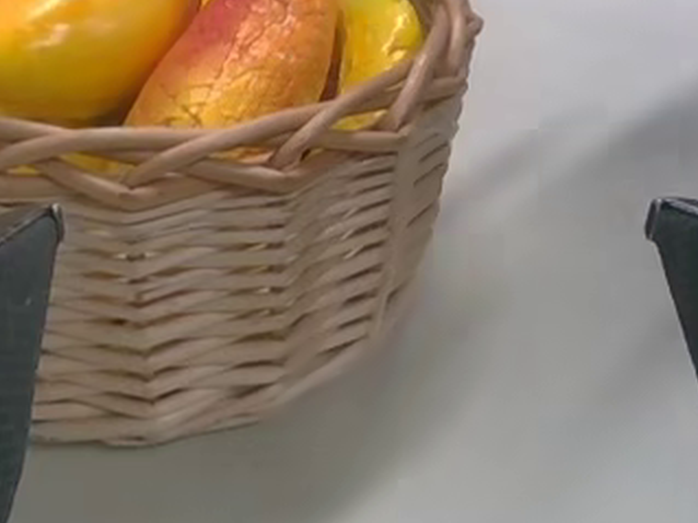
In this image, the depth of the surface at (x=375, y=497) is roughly 23.7 cm.
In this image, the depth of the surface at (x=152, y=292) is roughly 18.9 cm.
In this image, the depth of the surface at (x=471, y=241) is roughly 31.4 cm.
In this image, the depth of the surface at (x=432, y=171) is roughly 23.1 cm.
